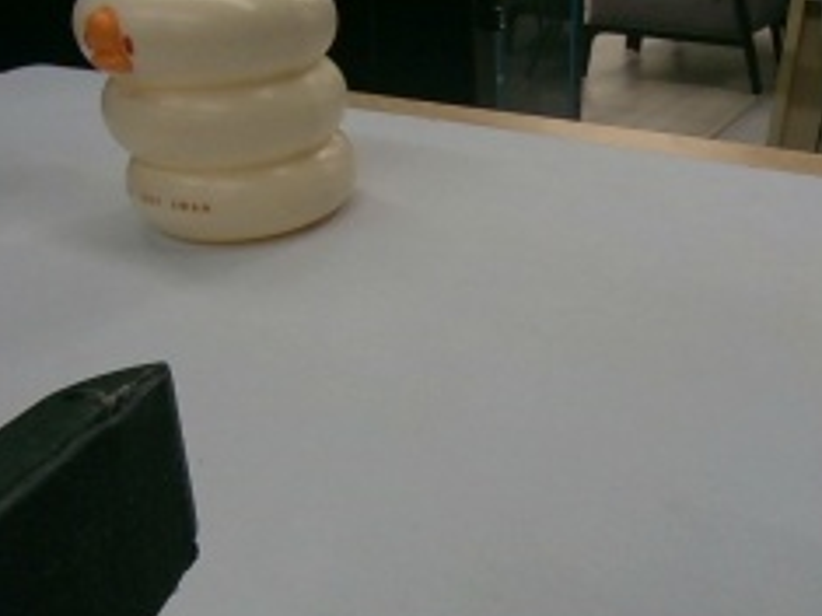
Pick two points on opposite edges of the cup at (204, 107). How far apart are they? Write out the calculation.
Real size ≈ 9.8 cm
Edges: (106, 119), (345, 92)
Size in pixels = √((345 - 106)² + (119 - 92)²) = 241 px
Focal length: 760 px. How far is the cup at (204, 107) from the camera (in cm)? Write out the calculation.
Depth = focal length · real size / size in pixels = 760 · 9.8 / 241 = 30.9 cm
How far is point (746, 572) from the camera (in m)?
0.175
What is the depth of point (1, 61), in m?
1.168
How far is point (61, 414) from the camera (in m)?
0.075
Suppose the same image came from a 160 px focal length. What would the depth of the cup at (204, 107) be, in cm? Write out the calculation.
Depth = focal length · real size / size in pixels = 160 · 9.8 / 241 = 6.5 cm
